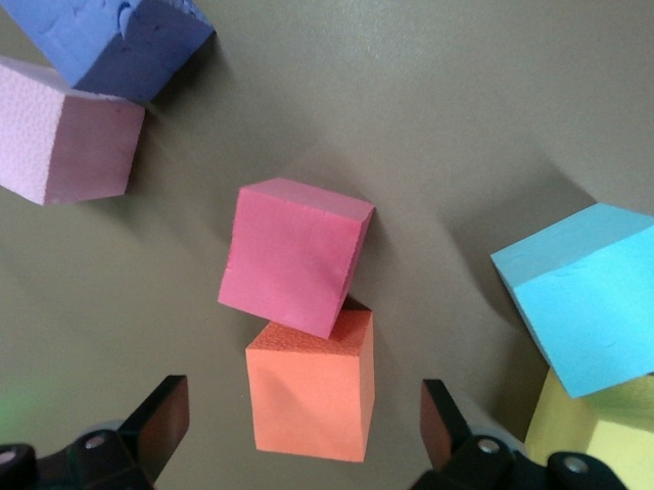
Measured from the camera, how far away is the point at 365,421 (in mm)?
212

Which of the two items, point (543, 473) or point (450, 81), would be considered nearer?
point (543, 473)

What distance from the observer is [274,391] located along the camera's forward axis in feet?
0.670

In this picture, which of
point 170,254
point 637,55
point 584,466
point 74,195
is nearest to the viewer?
point 584,466

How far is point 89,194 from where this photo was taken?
9.15 inches

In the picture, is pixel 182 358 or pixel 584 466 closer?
pixel 584 466

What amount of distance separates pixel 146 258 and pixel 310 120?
0.482 ft

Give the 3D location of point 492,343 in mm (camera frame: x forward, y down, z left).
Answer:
(236, 56, -97)

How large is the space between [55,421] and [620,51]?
0.460m

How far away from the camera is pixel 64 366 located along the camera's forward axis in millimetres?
310

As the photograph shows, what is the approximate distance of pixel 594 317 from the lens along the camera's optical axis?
6.47 inches

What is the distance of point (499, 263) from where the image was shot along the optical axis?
204 millimetres

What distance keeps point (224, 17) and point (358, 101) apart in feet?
0.298

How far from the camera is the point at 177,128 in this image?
24.5 cm

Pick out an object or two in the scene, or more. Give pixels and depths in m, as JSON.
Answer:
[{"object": "orange block", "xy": [312, 384], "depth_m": 0.198}]

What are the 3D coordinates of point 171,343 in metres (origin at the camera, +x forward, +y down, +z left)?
(0.284, 0.068, 0.115)

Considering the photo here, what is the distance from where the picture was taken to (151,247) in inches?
10.57

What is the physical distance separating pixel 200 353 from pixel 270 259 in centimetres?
13.4
